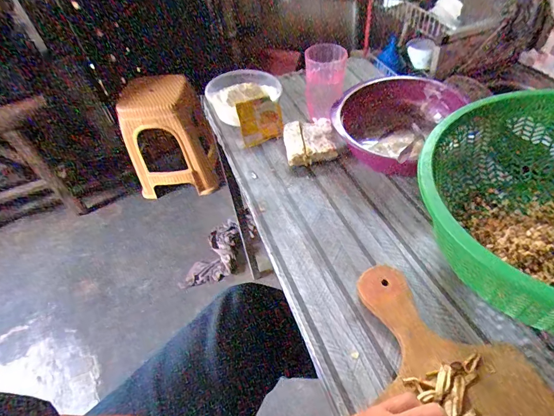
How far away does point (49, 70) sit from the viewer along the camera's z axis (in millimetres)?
1355

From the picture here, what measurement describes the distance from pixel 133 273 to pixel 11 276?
20.49 inches

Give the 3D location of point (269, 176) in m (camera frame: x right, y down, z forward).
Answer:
(-0.011, -0.053, 0.571)

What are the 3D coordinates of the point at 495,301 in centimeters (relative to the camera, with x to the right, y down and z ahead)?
(22.7, 9.8, 34.5)

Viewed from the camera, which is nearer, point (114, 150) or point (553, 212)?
point (553, 212)

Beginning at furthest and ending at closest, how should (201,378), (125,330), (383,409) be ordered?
(125,330) → (201,378) → (383,409)

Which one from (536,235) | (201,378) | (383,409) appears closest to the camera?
(383,409)

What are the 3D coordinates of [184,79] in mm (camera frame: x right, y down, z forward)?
(-368, -511, 1397)

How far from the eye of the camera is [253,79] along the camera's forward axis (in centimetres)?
72.4

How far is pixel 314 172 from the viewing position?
57.0 cm

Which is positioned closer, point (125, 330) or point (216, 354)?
point (216, 354)

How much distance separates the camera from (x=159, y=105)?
137.2 cm

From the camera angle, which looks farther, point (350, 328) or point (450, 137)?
point (450, 137)

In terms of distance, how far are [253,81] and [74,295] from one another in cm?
114.0

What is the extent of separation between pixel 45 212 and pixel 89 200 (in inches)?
6.98

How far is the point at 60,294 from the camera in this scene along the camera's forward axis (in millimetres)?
1389

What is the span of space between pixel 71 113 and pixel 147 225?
1.767 feet

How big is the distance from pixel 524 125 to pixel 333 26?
1.530 meters

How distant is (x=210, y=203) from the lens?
5.398 ft

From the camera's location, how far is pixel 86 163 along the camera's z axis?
151.3 cm

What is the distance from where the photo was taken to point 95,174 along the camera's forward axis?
1.542 metres

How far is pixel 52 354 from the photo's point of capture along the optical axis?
3.989 ft

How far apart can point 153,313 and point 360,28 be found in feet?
5.444
